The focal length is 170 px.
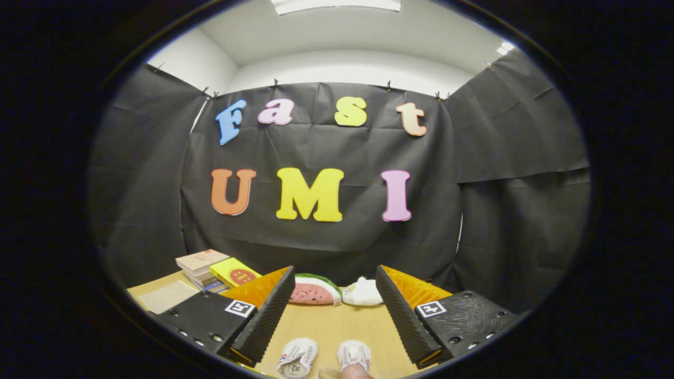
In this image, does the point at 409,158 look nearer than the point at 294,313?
No

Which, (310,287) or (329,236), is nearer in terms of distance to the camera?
(310,287)

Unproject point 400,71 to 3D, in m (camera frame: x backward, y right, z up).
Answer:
(-0.957, 0.479, 1.125)

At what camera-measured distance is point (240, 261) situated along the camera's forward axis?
2.613ft

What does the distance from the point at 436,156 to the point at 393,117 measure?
1.235ft

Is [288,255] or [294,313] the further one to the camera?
[288,255]

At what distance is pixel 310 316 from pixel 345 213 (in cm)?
59.1

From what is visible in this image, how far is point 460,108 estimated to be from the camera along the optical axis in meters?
0.775

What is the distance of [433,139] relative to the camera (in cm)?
87.4

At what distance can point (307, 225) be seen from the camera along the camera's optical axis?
845mm

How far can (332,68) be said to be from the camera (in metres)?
0.954

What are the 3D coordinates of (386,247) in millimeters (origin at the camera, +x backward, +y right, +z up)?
(-843, 240, -342)

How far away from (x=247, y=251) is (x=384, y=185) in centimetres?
88.4

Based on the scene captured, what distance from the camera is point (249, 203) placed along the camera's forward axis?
2.774 feet

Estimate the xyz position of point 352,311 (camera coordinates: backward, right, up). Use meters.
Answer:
(-0.496, 0.039, -0.532)

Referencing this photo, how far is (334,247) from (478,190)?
876 millimetres

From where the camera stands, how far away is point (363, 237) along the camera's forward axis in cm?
83.7

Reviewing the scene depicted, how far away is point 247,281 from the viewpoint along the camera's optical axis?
0.542 metres

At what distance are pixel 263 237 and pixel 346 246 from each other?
45.4 centimetres

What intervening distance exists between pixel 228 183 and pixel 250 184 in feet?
0.548

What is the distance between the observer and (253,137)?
88.3 cm
